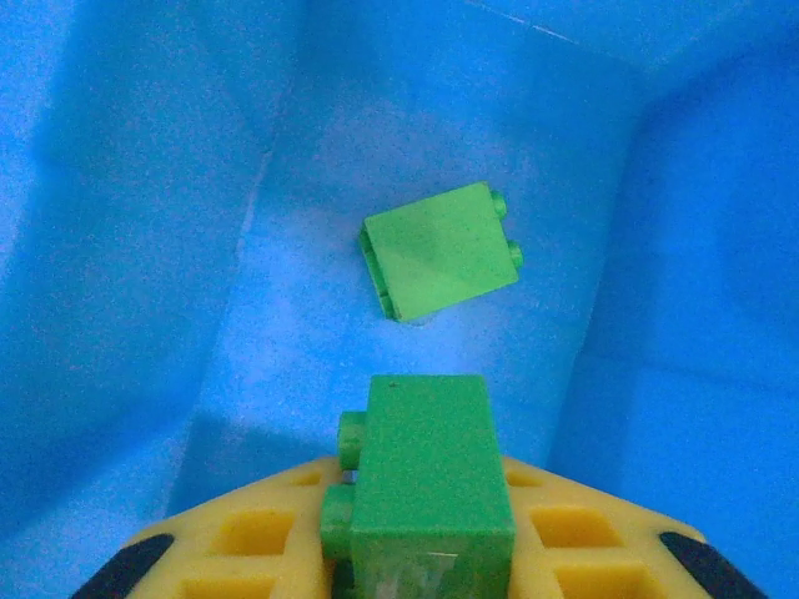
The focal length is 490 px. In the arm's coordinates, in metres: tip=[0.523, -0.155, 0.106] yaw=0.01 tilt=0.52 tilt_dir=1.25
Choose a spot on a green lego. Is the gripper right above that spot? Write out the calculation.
Green lego: pixel (426, 481)
Going straight down, the gripper lands at: (412, 484)
Offset right in the image ≈ -0.004 m
Offset up in the image ≈ 0.010 m
Image right, in the arm's axes = (cos(yaw), sin(yaw)) = (cos(0.01), sin(0.01)) = (1.000, 0.010)
Image up, in the arm's axes = (-sin(yaw), cos(yaw)) = (-0.010, 1.000)
Move = offset right × image right + offset up × image up = -0.004 × (1.000, 0.010) + 0.010 × (-0.010, 1.000) = (-0.004, 0.010) m
Goal = tip + move = (0.523, -0.155) + (-0.004, 0.010) = (0.519, -0.145) m
Length of the move = √((-0.004)² + 0.010²) = 0.011 m
Lined up (within 0.02 m)? 0.011 < 0.02, so yes
